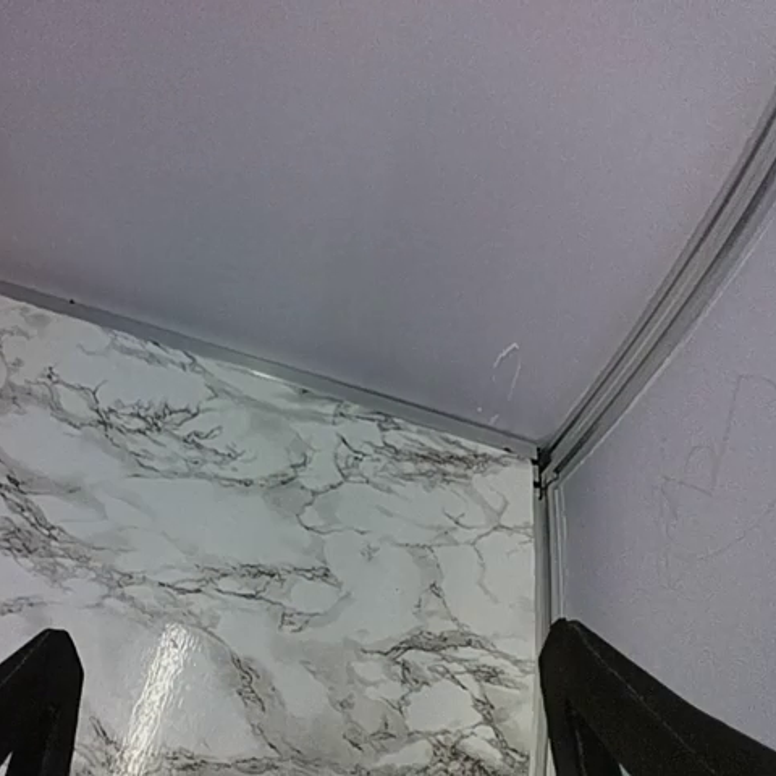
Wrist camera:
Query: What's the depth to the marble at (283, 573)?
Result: roughly 0.391 m
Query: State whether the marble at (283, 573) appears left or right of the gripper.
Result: left
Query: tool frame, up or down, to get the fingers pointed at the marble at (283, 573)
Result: down
